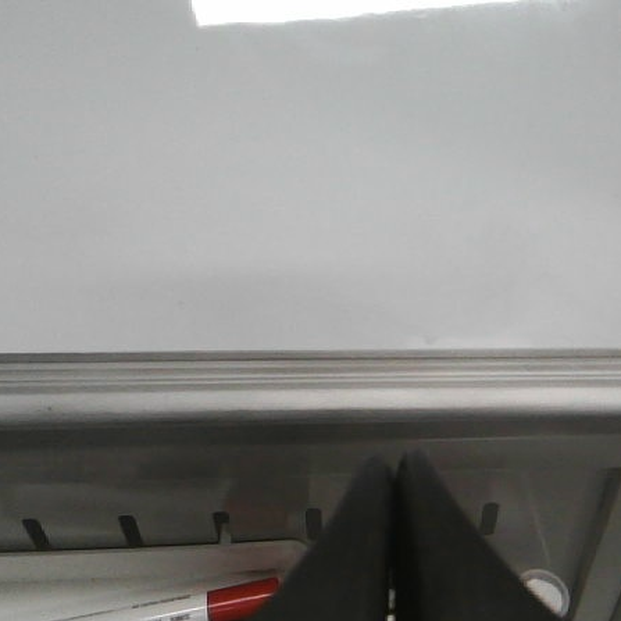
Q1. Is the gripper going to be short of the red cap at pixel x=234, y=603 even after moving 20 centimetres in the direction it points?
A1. nope

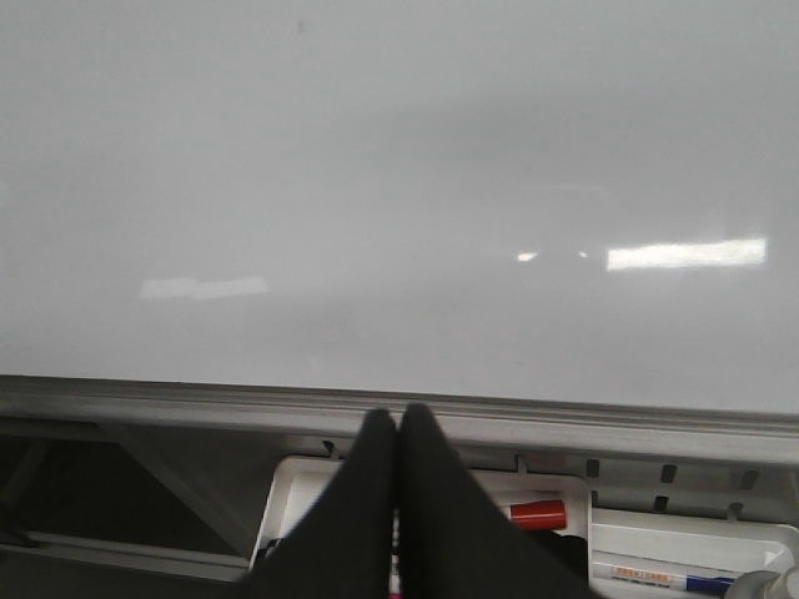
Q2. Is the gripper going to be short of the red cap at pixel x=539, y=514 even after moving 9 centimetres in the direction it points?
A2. yep

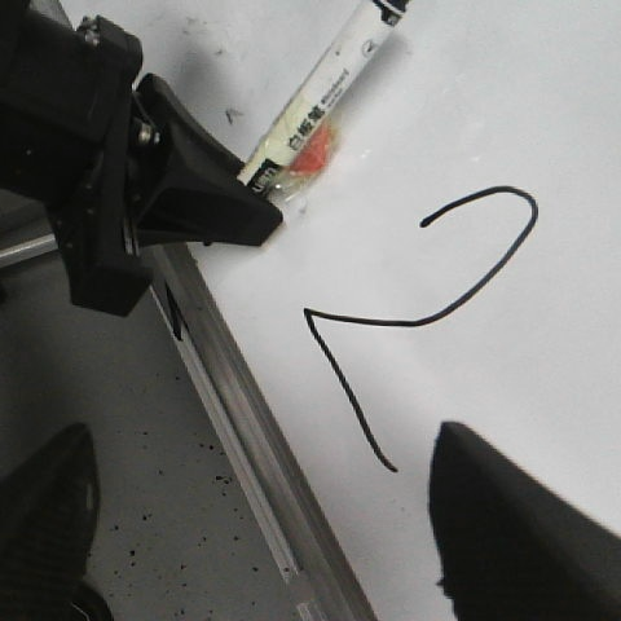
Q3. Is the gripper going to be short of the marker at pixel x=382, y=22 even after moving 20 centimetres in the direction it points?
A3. nope

